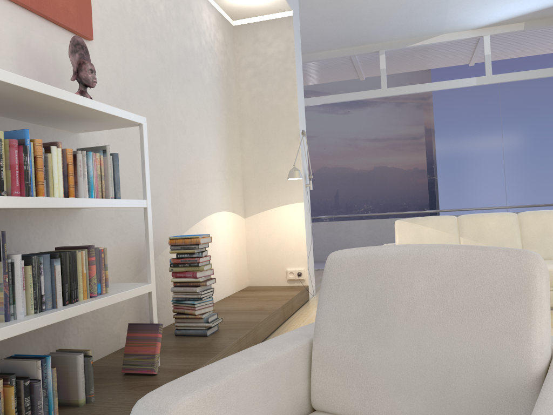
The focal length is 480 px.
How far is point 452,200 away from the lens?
7.35 meters

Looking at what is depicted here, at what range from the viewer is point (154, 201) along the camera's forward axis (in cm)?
361

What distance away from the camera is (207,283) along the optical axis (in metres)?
3.33

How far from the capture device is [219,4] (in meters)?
5.10

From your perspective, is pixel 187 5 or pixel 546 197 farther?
pixel 546 197

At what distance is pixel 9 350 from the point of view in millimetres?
2264

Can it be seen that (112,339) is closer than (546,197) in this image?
Yes

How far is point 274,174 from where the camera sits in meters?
5.42

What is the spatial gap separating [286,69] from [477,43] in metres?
3.95

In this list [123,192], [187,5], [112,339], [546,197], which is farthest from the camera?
[546,197]

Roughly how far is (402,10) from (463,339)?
6071mm

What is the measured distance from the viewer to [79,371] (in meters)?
2.14

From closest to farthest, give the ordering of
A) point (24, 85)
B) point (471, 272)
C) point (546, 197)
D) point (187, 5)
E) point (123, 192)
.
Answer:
point (471, 272), point (24, 85), point (123, 192), point (187, 5), point (546, 197)

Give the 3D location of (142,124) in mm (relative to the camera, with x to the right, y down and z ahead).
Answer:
(-742, -463, 2659)

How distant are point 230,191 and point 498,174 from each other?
433cm

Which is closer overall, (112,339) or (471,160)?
(112,339)

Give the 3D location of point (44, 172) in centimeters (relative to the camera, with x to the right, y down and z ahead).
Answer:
(-98, -15, 202)

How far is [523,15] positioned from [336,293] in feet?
22.8

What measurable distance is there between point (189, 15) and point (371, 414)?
4.01 meters

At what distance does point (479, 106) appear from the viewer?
725 centimetres

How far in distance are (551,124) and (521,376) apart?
698 centimetres

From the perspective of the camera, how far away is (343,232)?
8.91m

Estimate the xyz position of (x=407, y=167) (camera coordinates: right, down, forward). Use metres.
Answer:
(3.82, -1.17, 13.93)
